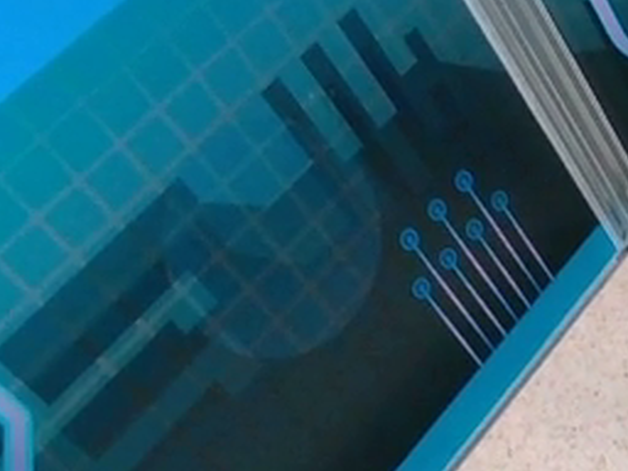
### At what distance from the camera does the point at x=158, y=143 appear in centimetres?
70.8

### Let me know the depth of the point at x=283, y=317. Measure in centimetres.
75.5

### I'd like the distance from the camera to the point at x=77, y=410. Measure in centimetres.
68.5

